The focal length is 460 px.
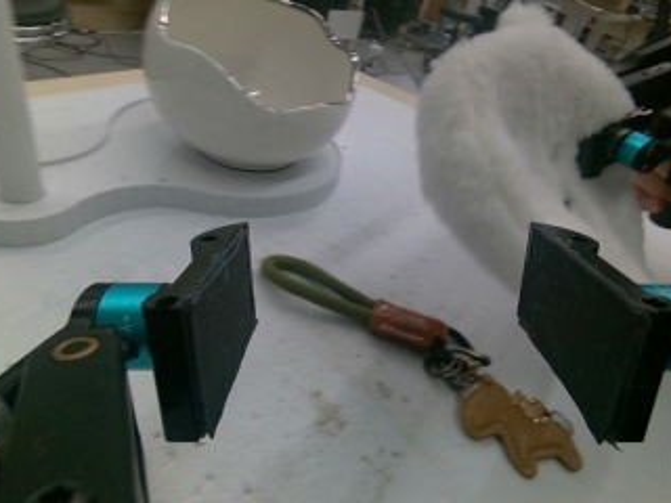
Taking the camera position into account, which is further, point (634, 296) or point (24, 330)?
point (24, 330)

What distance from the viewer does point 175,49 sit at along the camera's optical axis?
0.25 metres

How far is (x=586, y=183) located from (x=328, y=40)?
20.6cm

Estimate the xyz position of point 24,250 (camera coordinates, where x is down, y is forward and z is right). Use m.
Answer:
(-0.001, 0.228, -0.154)

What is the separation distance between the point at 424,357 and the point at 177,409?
0.17 meters

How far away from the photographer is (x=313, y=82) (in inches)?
13.13

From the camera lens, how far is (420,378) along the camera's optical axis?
0.22m

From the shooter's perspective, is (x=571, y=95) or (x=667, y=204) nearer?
(x=571, y=95)

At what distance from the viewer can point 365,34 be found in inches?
108.28

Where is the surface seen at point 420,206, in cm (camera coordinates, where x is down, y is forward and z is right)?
(-3.6, 35.7, 6.7)

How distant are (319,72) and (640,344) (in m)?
0.30

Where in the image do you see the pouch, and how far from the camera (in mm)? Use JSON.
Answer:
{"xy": [523, 137], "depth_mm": 192}

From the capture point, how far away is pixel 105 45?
7.533 feet

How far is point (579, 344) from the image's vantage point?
0.08 m

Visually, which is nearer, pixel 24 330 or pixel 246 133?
pixel 24 330

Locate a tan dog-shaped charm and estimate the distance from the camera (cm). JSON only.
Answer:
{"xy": [523, 424], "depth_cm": 20.0}

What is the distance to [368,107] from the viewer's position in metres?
0.52

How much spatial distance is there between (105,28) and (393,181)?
2.66 m

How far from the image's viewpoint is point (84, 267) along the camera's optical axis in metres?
0.23
